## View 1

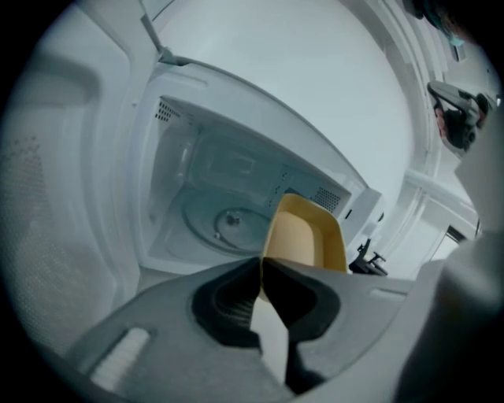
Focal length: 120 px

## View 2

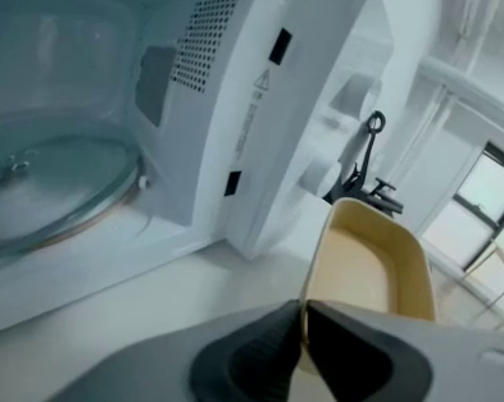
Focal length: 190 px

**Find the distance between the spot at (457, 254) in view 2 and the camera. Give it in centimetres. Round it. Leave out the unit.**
189

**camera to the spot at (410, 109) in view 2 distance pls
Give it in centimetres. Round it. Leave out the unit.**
212

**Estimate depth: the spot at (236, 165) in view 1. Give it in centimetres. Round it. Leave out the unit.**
41

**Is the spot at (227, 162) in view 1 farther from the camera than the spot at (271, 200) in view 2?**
Yes.

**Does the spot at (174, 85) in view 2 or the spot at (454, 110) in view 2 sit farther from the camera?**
spot at (454, 110) in view 2

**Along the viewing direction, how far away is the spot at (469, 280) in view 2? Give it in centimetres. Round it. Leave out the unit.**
158

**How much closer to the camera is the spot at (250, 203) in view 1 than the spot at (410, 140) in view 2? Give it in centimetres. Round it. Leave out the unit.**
168

